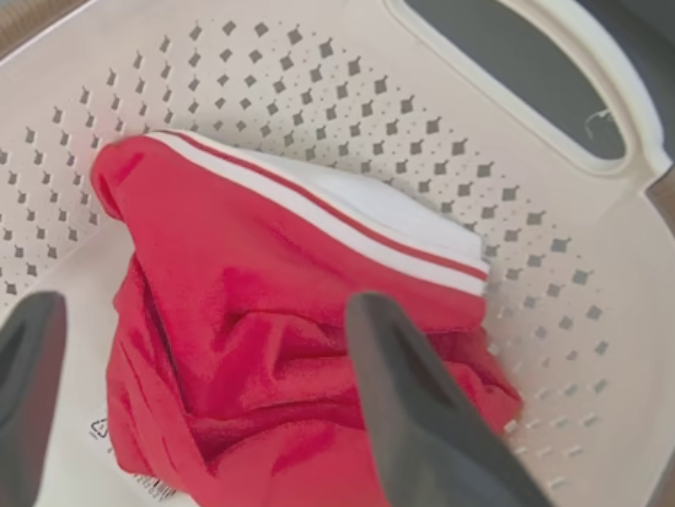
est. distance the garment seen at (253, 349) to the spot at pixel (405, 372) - 15.2 centimeters
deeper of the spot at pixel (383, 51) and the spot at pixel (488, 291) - The spot at pixel (488, 291)
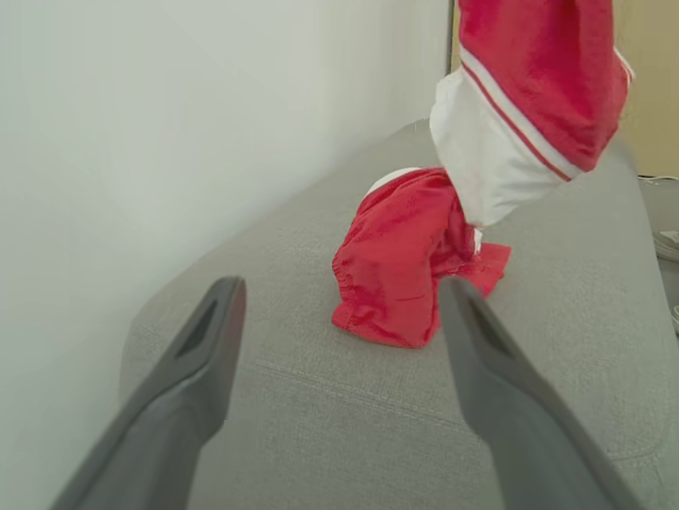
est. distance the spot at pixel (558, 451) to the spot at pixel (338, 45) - 103.0 centimeters
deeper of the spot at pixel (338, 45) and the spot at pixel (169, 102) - The spot at pixel (338, 45)
